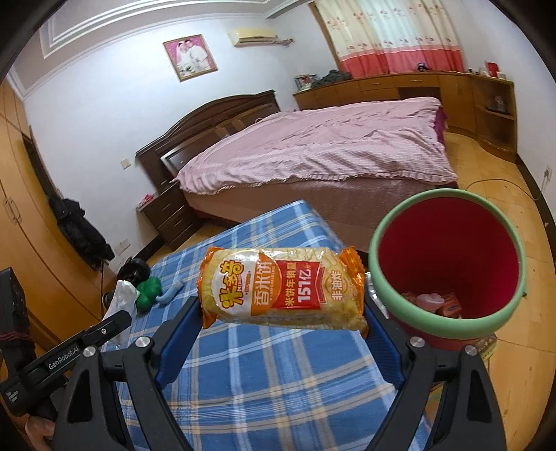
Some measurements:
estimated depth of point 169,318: 34 cm
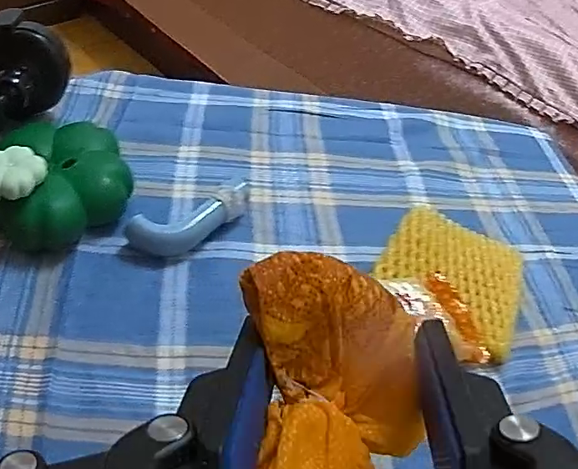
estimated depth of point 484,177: 37 cm
